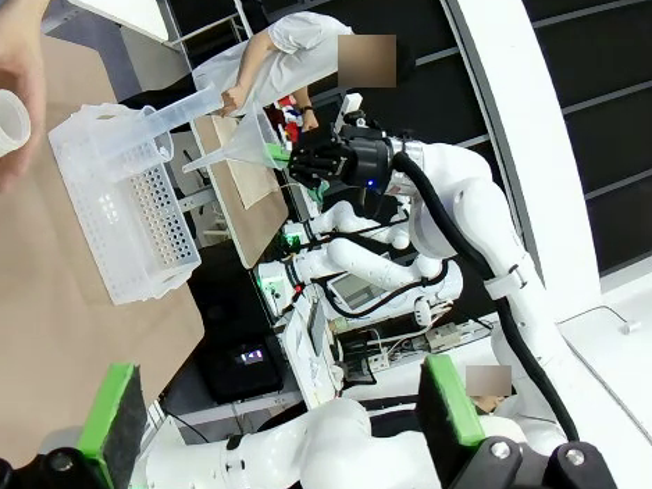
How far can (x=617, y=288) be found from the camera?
4287 millimetres

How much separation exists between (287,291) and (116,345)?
51.64 inches

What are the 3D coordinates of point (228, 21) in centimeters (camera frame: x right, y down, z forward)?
(-85.5, -202.4, 418.5)

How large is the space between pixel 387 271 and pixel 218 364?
1.416 meters

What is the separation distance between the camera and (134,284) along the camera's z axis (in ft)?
2.359

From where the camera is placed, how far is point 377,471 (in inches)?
27.75

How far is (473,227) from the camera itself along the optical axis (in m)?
0.668

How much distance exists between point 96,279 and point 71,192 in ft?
0.424

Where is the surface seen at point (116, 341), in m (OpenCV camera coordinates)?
(-0.287, 0.135, 0.642)

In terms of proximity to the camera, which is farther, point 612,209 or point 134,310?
point 612,209

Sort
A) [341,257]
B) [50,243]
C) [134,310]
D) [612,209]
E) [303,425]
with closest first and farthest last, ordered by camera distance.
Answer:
[50,243], [134,310], [303,425], [341,257], [612,209]

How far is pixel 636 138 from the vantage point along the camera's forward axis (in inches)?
160.79

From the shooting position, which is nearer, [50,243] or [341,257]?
[50,243]

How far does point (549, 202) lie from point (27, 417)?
443.8cm

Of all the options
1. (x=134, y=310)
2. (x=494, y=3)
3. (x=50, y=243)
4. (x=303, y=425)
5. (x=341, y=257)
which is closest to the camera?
(x=50, y=243)

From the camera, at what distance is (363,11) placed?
4.383 m

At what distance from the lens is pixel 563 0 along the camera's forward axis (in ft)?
12.616

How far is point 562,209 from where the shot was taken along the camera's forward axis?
4177 mm

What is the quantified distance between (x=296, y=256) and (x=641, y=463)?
2.425 m

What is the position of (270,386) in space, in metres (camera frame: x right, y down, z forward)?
(-0.312, 0.824, 2.812)

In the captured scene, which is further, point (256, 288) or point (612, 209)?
point (612, 209)

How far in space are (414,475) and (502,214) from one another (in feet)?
1.373

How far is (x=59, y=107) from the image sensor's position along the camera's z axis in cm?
66.7
